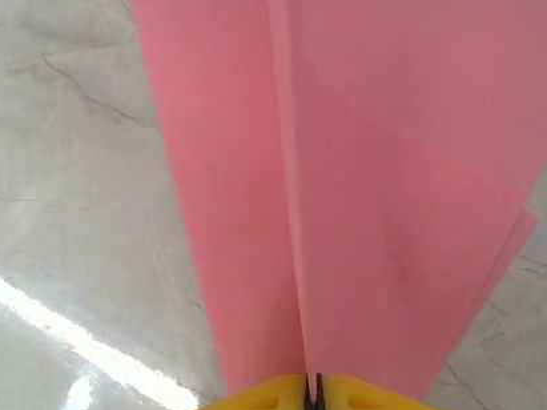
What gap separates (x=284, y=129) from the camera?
103 mm

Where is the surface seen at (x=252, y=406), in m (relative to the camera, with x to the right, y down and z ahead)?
(-0.003, 0.030, 0.077)

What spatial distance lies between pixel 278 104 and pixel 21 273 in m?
0.063

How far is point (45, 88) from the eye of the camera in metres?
0.110

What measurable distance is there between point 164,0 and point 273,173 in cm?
4.1

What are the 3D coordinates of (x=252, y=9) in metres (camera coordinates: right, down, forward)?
(-0.004, -0.039, 0.104)

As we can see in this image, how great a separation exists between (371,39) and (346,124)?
0.017 meters

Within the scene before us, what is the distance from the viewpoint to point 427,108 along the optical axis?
0.100 m

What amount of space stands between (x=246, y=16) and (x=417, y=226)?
0.053 m

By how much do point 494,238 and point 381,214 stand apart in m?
0.023

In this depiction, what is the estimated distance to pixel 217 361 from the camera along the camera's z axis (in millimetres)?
106

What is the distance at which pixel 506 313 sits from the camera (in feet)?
0.327

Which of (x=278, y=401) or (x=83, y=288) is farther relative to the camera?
(x=83, y=288)

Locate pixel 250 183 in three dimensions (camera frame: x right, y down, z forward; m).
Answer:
(-0.004, -0.004, 0.105)

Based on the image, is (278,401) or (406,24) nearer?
(278,401)

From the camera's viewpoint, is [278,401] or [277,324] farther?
[277,324]

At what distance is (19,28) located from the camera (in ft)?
0.363

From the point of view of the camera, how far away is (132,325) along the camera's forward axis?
0.356 feet

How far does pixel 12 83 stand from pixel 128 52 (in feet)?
0.083

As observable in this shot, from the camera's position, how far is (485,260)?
0.099 m

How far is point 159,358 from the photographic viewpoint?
0.108 meters
